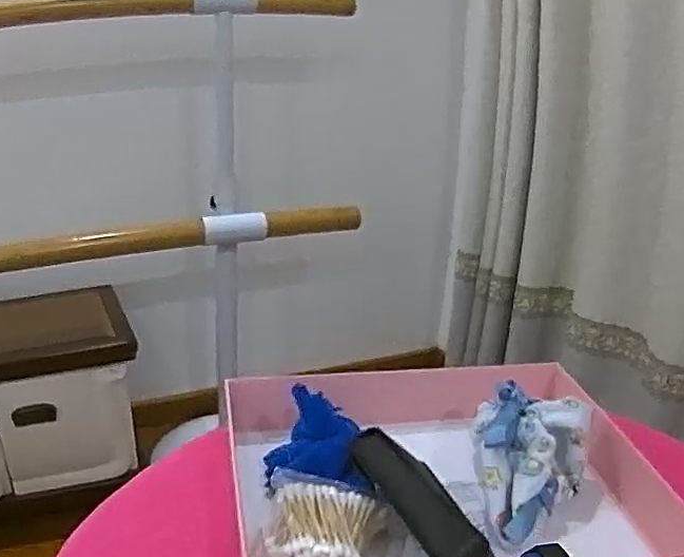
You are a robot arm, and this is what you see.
Estimate depth: the black case. Report lengths in meters. Leave out the unit. It may not be in the frame, in which case answer "absent".
0.36
